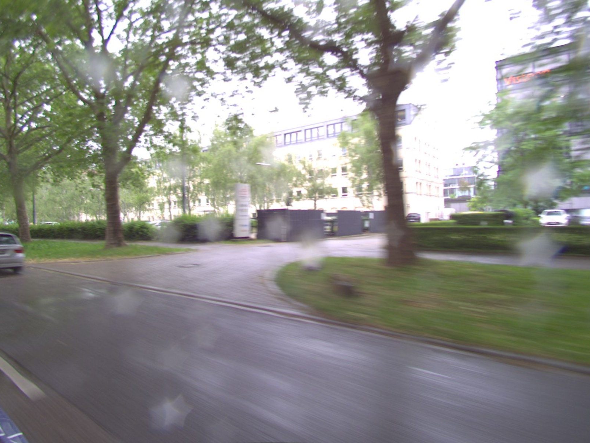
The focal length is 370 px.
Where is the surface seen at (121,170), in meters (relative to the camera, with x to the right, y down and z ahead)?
(-8.80, -2.49, 18.15)

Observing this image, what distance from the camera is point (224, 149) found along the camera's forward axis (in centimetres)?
3819

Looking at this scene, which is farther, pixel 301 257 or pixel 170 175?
pixel 170 175

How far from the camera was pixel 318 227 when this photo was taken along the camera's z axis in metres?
23.9

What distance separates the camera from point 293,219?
21670 mm

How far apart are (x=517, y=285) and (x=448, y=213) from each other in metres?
65.2

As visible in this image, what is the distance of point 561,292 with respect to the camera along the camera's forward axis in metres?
6.26

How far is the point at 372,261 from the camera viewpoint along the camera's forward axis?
31.1 ft

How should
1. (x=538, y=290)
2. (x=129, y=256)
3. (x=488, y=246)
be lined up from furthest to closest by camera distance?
1. (x=129, y=256)
2. (x=488, y=246)
3. (x=538, y=290)

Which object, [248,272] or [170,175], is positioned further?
[170,175]

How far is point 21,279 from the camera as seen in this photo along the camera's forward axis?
382 inches

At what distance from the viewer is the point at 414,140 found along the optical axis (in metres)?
62.5

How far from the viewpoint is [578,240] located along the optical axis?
36.6ft

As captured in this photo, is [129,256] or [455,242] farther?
[129,256]

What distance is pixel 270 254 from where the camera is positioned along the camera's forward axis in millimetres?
13659

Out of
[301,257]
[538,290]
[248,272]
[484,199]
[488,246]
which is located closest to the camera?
[538,290]

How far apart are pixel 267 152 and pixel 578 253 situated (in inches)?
1386

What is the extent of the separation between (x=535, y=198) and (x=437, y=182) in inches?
1244

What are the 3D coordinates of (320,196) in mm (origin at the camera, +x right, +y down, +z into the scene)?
(3941, -3806, 57938)

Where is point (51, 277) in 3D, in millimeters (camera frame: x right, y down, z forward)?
(-6799, 1523, 9942)

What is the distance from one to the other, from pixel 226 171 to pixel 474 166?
26355 millimetres

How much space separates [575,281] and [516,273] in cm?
95

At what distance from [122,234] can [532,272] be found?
57.6ft
